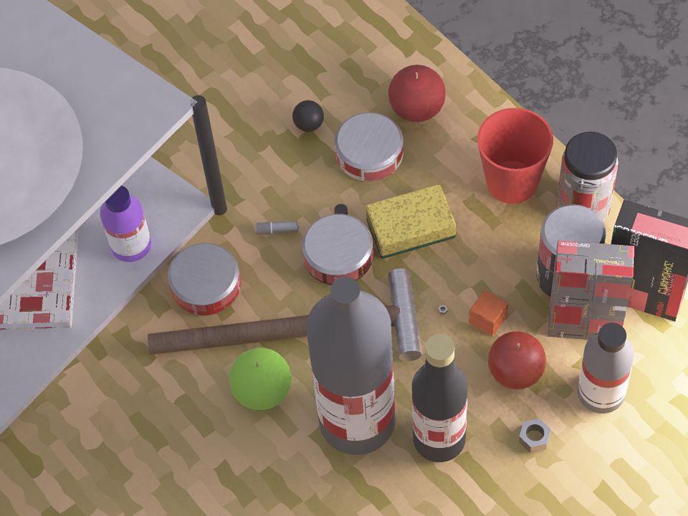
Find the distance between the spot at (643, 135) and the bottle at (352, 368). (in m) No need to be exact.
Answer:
1.3 m
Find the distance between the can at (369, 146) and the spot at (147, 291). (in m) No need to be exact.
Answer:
0.3 m
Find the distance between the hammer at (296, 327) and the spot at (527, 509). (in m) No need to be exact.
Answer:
0.3 m
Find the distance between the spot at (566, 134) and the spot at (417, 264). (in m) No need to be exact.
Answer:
1.0 m
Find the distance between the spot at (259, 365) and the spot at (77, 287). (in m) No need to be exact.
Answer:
0.3 m
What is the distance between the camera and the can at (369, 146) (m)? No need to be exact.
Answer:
2.2 m
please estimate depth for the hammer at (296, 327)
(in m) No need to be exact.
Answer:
2.0 m
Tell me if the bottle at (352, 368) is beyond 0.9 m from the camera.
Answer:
Yes
